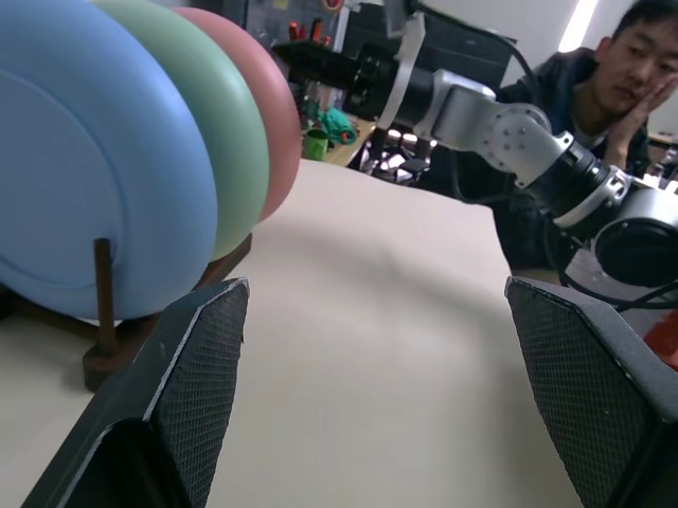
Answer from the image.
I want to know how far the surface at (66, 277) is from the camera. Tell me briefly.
I'd estimate 227 mm.

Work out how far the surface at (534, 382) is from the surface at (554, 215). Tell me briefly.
It's about 313 mm.

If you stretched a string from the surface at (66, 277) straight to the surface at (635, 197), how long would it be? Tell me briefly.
About 403 mm, straight-line.

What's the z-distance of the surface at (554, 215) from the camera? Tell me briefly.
It's roughly 359 mm from the lens.

